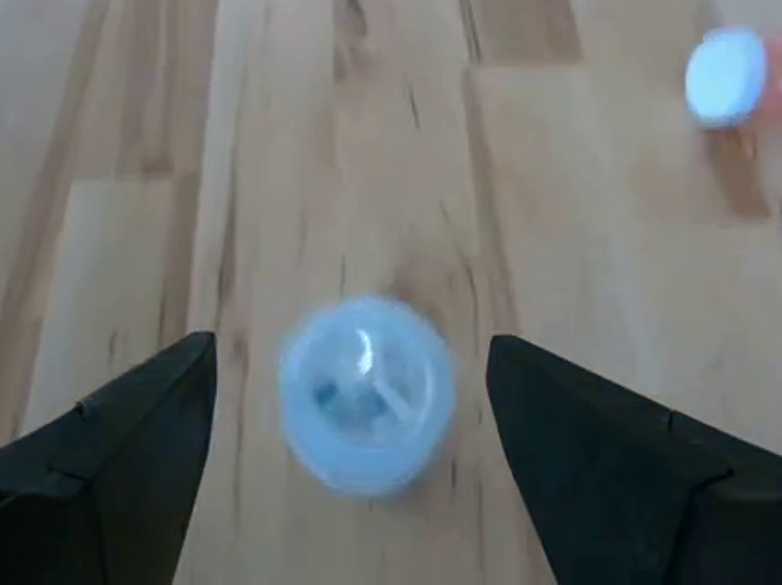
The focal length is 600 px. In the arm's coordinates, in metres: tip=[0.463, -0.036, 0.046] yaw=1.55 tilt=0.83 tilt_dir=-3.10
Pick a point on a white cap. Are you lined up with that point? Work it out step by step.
White cap: at (360, 397)
Going straight down, the gripper lands at: (365, 363)
Gap right in the picture ≈ -0.001 m
Gap up in the picture ≈ -0.007 m
Picture right, in the arm's axes = (cos(yaw), sin(yaw)) = (cos(1.55), sin(1.55)) = (0.021, 1.000)
Picture up, in the arm's axes = (-sin(yaw), cos(yaw)) = (-1.000, 0.021)
Move = gap right × picture right + gap up × picture up = -0.001 × (0.021, 1.000) + (-0.007) × (-1.000, 0.021) = (0.007, -0.001) m
Goal = tip + move = (0.463, -0.036) + (0.007, -0.001) = (0.470, -0.037) m
Distance to move = √(0.007² + (-0.001)²) = 0.007 m
Lined up (within 0.02 m)? 0.007 < 0.02, so yes
